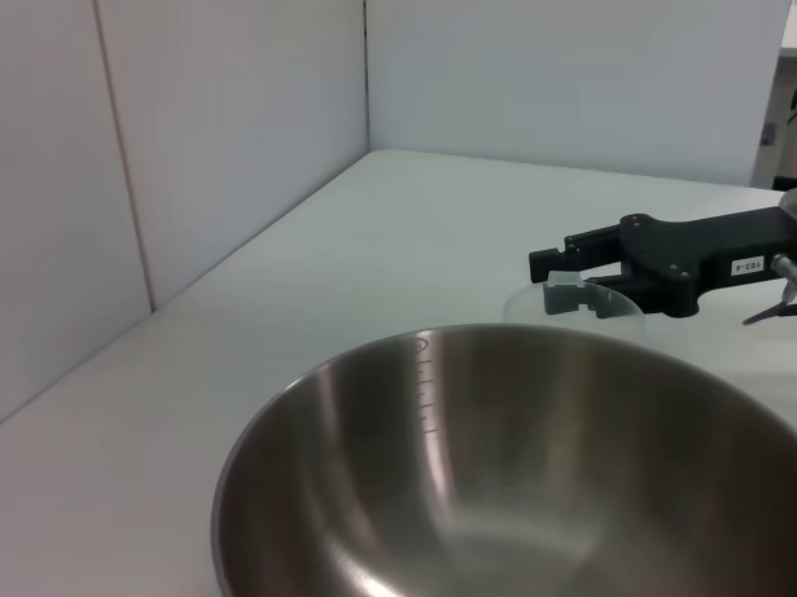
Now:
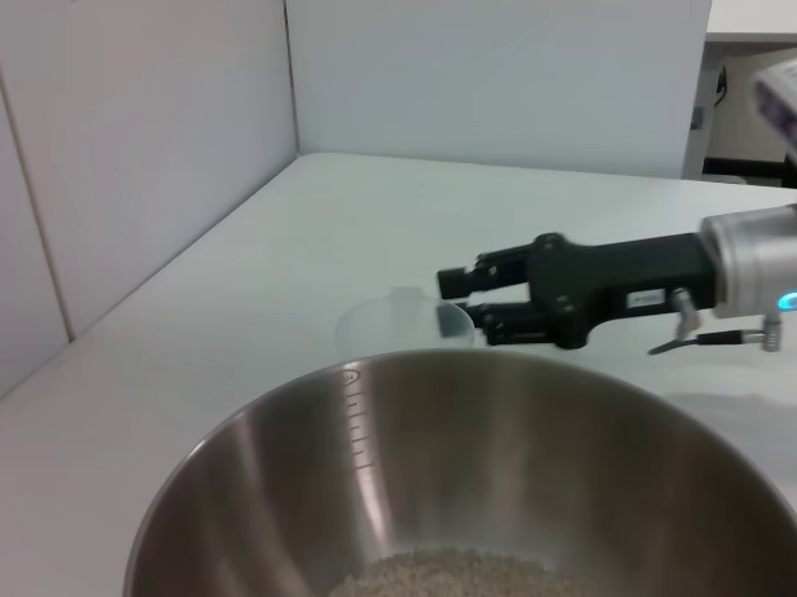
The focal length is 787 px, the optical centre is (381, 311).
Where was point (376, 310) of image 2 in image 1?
[441, 296]
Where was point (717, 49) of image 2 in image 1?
[792, 66]
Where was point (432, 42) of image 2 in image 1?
[507, 44]
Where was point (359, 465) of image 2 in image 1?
[425, 430]
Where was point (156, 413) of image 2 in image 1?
[234, 377]
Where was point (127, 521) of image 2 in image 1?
[208, 469]
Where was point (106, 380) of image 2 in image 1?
[189, 345]
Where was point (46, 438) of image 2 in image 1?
[134, 392]
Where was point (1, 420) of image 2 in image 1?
[94, 374]
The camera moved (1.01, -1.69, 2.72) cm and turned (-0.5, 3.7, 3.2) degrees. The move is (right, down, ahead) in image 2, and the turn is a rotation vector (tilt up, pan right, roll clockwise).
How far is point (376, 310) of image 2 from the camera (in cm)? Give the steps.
Same point in image 1: (441, 296)
Lens distortion: small
Without the rotation = (441, 296) rotated by (0.5, -3.7, -3.2) degrees = (389, 287)
Shift in y = 287 − 310 = -23 px
Pixels from centre = 287 − 311 = -24 px
Depth = (focal length × move down − pixels from centre × move ahead) ÷ shift = (787 × (-1.69) − (-24) × 2.72) ÷ (-23) = (-1330.03 − (-65.28)) ÷ (-23) = -1264.75 ÷ (-23) = 55.0 cm
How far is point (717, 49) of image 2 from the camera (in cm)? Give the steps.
Same point in image 1: (792, 66)
Lens distortion: small
Without the rotation = (792, 66) rotated by (0.5, -3.7, -3.2) degrees = (717, 45)
Shift in y = 45 − 49 = -4 px, too small to triangulate
Depth ≈ 150.8 cm
